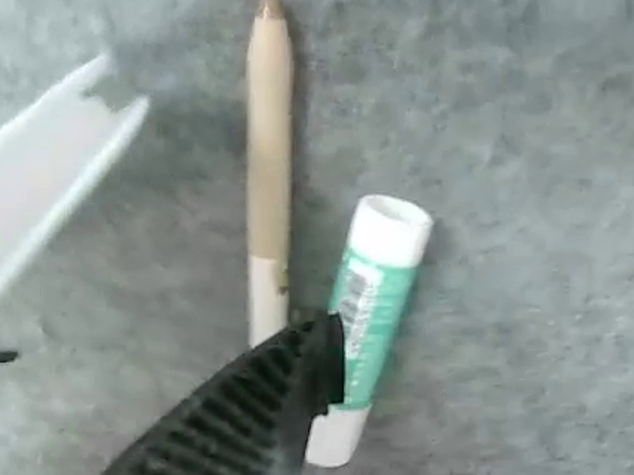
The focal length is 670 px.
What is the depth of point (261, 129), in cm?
17.7
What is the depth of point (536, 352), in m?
0.196
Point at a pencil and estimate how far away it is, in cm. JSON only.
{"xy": [270, 147], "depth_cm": 17.8}
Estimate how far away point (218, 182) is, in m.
0.189
